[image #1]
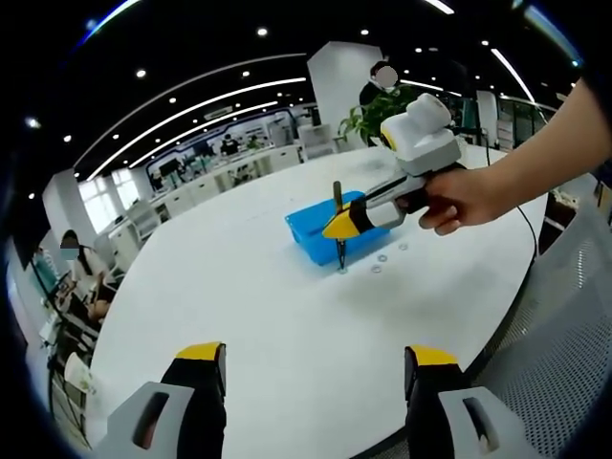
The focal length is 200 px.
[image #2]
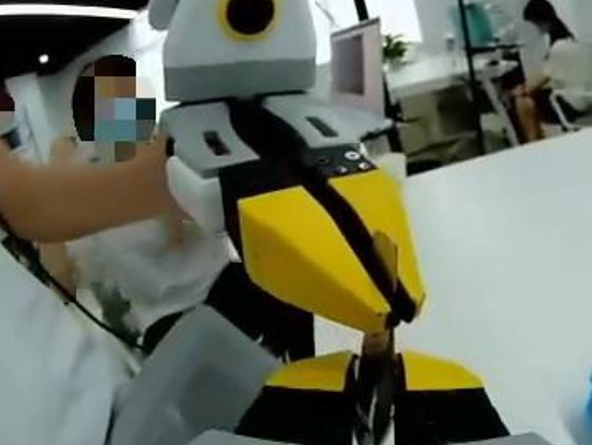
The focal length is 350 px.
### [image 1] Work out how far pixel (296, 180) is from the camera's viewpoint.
80cm.

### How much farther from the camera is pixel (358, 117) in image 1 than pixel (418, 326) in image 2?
27cm.

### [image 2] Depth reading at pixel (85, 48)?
470cm.

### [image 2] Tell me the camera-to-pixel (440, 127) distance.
262cm.

